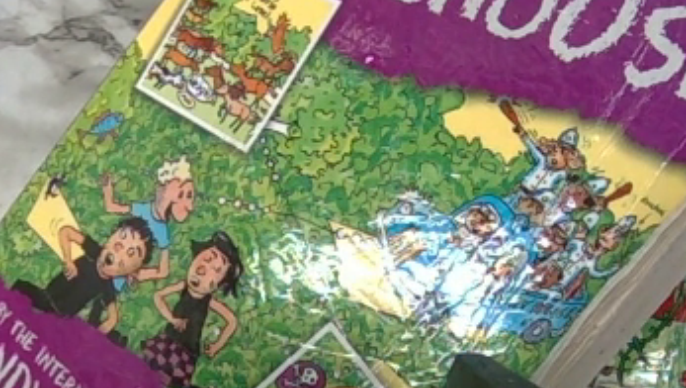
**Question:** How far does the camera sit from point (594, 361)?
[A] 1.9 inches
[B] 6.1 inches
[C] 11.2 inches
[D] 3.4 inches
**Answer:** B

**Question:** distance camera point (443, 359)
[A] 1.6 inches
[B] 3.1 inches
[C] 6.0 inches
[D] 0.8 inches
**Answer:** C

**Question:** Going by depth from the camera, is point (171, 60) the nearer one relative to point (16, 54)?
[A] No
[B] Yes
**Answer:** B

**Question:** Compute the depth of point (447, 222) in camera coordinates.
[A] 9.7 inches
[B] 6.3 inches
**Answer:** B

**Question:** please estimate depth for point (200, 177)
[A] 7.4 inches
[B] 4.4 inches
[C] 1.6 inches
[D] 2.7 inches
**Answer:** A

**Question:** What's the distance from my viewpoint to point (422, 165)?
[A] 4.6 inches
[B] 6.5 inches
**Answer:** B

